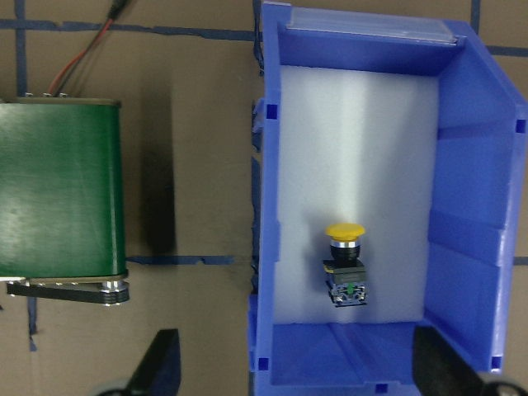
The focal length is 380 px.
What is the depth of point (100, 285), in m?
0.35
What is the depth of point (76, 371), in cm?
42.3
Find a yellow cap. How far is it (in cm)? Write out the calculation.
Location: (341, 231)
Opposite edges: (326, 232), (365, 232)
Apparent size = 365 - 326 = 39 px
Real size ~ 3.7 cm
Distance = focal length * real size / apparent size = 380 * 3.7 / 39 = 36.1 cm
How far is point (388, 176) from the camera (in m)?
0.39
